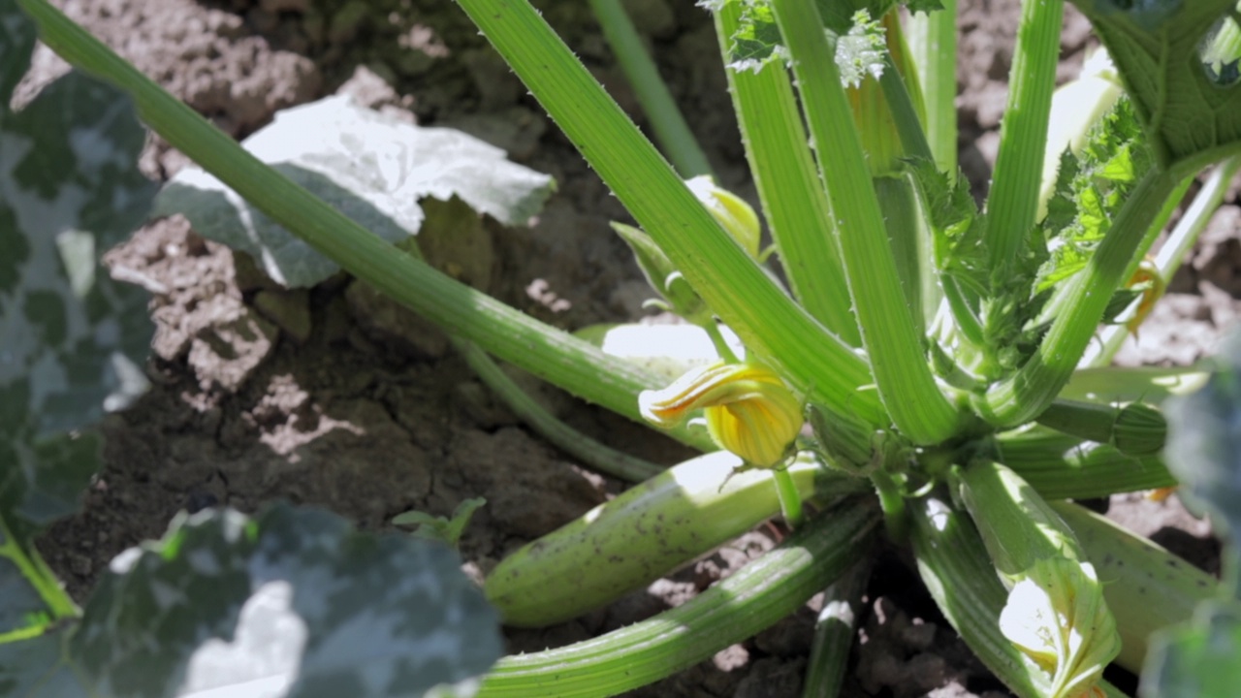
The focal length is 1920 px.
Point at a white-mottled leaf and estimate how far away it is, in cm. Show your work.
Location: (354, 182)
Endpoints: (156, 206), (544, 175)
Apparent size = √((544 − 156)² + (206 − 175)²) = 389 px
Actual size ≈ 19.2 cm
Depth = focal length × actual size ÷ apparent size = 1920 × 19.2 ÷ 389 = 94.8 cm
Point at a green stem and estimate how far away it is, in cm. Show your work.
Location: (1078, 312)
Endpoints: (1004, 424), (1165, 173)
Apparent size = √((1165 − 1004)² + (424 − 173)²) = 298 px
Actual size ≈ 11.2 cm
Depth = focal length × actual size ÷ apparent size = 1920 × 11.2 ÷ 298 = 72.2 cm
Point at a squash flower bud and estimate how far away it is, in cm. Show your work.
Location: (732, 409)
Endpoints: (643, 390), (801, 425)
Apparent size = √((801 − 643)² + (425 − 390)²) = 162 px
Actual size ≈ 6.2 cm
Depth = focal length × actual size ÷ apparent size = 1920 × 6.2 ÷ 162 = 73.5 cm
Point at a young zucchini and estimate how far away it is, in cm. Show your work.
Location: (643, 537)
Endpoints: (491, 600), (863, 481)
Apparent size = √((863 − 491)² + (600 − 481)²) = 391 px
Actual size ≈ 17.1 cm
Depth = focal length × actual size ÷ apparent size = 1920 × 17.1 ÷ 391 = 84.0 cm
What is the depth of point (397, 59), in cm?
110.4
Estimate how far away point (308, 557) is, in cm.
55.5
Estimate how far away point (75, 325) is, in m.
0.582
